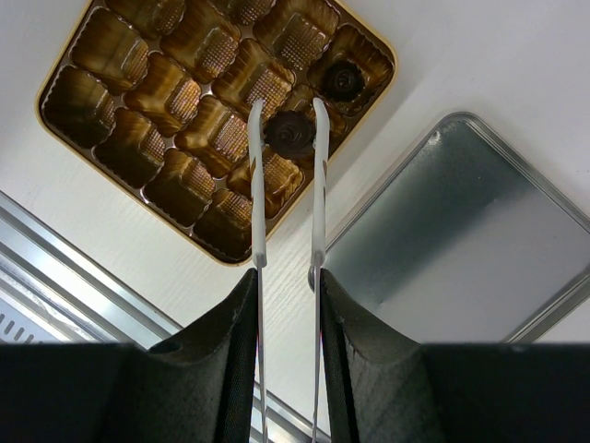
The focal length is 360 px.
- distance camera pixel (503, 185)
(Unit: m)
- Roughly 0.278m.
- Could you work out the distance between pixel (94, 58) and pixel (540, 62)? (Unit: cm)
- Roughly 31.1cm.
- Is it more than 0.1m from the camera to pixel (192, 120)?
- Yep.
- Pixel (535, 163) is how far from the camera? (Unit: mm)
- Roughly 274mm.
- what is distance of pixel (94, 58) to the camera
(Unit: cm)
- Roughly 23.7cm.
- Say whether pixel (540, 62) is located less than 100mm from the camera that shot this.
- Nope.
